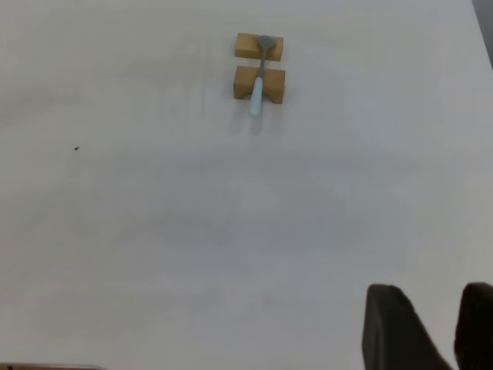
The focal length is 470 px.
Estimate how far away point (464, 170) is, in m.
0.54
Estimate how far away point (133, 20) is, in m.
0.66
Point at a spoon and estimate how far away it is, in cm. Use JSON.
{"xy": [266, 42], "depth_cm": 62.3}
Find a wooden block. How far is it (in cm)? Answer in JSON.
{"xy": [247, 48], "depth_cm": 61.9}
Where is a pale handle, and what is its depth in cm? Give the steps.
Position in the image: (256, 103)
Edges: (254, 116), (257, 77)
Apparent size = sqrt((257 - 254)**2 + (116 - 77)**2) = 39 px
Real size ~ 4.8 cm
Depth = focal length * real size / apparent size = 470 * 4.8 / 39 = 57.8 cm
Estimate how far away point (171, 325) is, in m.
0.46
